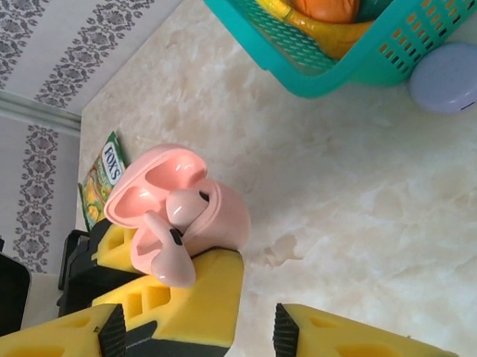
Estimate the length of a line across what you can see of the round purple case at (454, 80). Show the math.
Real size ≈ 4.6 cm
Opposite edges: (435, 50), (470, 105)
Size in the image = √((470 - 435)² + (105 - 50)²) = 65 px
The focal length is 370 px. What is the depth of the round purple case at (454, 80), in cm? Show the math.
Depth = focal length × real size / size in the image = 370 × 4.6 / 65 = 26.2 cm
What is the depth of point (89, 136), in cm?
79.8
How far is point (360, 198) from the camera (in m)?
0.297
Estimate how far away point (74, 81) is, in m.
0.765
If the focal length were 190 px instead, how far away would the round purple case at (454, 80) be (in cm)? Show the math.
Depth = focal length × real size / size in the image = 190 × 4.6 / 65 = 13.4 cm
